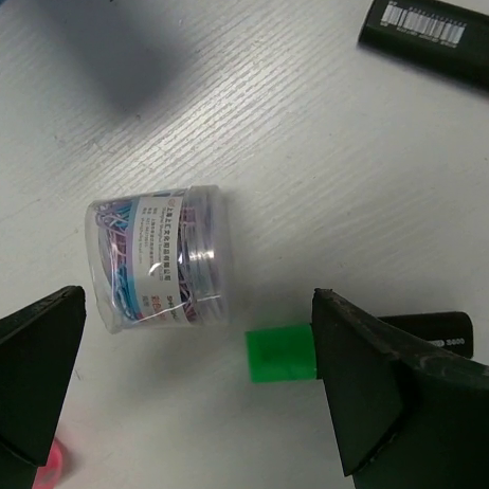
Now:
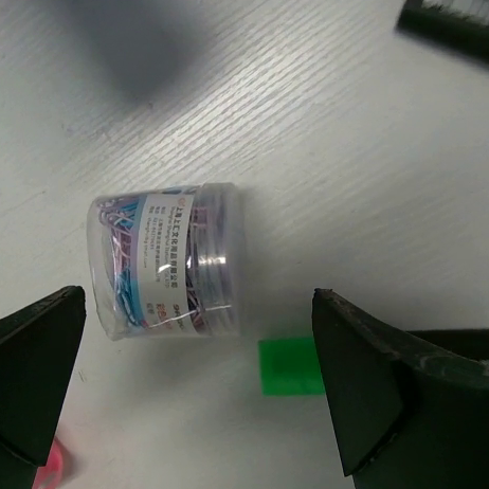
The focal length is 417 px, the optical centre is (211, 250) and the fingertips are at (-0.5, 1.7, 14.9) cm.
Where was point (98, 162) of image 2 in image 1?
[90, 170]
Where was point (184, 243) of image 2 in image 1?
[175, 241]
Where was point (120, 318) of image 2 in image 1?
[117, 312]
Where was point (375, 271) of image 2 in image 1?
[350, 262]
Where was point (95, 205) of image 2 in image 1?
[92, 209]
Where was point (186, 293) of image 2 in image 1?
[178, 285]
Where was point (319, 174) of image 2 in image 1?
[295, 176]
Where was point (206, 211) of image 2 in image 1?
[195, 210]
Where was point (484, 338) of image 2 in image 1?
[450, 320]
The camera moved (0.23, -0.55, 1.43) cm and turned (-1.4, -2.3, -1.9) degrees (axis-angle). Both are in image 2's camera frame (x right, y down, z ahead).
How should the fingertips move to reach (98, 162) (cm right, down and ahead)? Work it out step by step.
Same point in image 1: (90, 170)
Lens distortion: small
Corrected for the turn = (90, 170) rotated by (1.4, 2.3, 1.9) degrees = (110, 157)
Shift in x = 110 - 98 = 12 px
Pixels from centre = 110 - 211 = -101 px
Depth = (focal length * move right - pixels from centre * move ahead) / shift = (417 * 0.23 - (-101) * 1.43) / 12 = (95.91 - (-144.43)) / 12 = 240.34 / 12 = 20.0 cm
Right of the camera = (x - centre x) * depth / focal length = (98 - 211) * 20.0 / 417 = -5.4 cm
Down from the camera = (y - centre y) * depth / focal length = (162 - 250) * 20.0 / 417 = -4.2 cm
Offset = (right, down, depth) - fingertips = (-5.4, -4.2, 20.0) - (-0.5, 1.7, 14.9) = (-4.9, -5.9, 5.1) cm
Between the fingers? no
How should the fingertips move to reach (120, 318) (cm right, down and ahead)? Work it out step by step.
Same point in image 1: (117, 312)
Lens distortion: small
Corrected for the turn = (117, 312) rotated by (1.4, 2.3, 1.9) degrees = (133, 298)
Shift in y = 298 - 318 = -20 px
Pixels from centre = 298 - 250 = 48 px
Depth = (focal length * move down - pixels from centre * move ahead) / shift = (417 * (-0.55) - 48 * 1.43) / (-20) = (-229.35 - 68.64) / (-20) = -297.99 / (-20) = 14.9 cm
Right of the camera = (x - centre x) * depth / focal length = (120 - 211) * 14.9 / 417 = -3.3 cm
Down from the camera = (y - centre y) * depth / focal length = (318 - 250) * 14.9 / 417 = 2.4 cm
Offset = (right, down, depth) - fingertips = (-3.3, 2.4, 14.9) - (-0.5, 1.7, 14.9) = (-2.8, 0.7, 0.0) cm
Between the fingers? maybe
